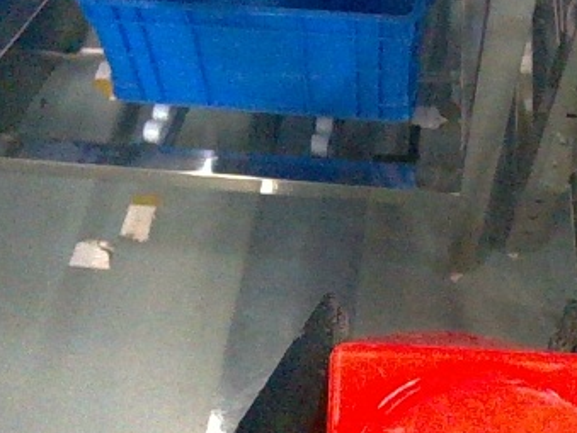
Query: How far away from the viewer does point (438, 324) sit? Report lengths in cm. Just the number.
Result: 101.3
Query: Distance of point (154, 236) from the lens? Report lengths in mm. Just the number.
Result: 1160
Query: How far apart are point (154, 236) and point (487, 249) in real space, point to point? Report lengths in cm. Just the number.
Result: 54.3
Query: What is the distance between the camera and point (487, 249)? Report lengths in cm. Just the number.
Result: 105.7
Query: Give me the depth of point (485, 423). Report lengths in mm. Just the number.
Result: 64
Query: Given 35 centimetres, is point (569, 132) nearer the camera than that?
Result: nope
